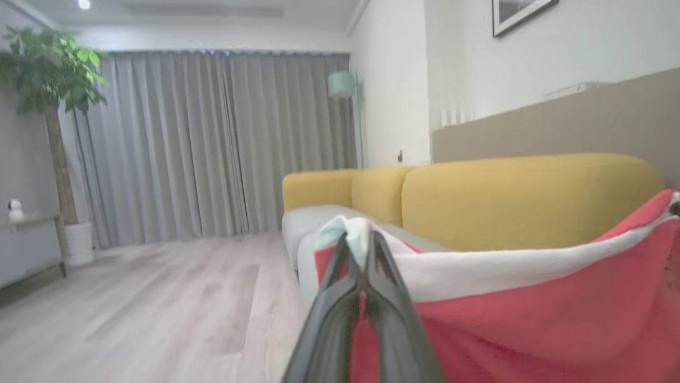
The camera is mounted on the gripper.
* **farther object (point (315, 130) | point (410, 353)):** point (315, 130)
* **point (131, 334) depth value:** 1.37 m
* **point (190, 232) depth:** 3.53 m
* **point (546, 80)-point (128, 122) closer to camera:** point (546, 80)
* **3D distance between point (289, 271) and point (128, 122):** 2.62 m
* **depth of point (289, 271):** 2.10 m
* **point-to-point distance point (315, 130)–point (546, 80):** 2.69 m
* **point (131, 334) distance from point (190, 232):** 2.29 m
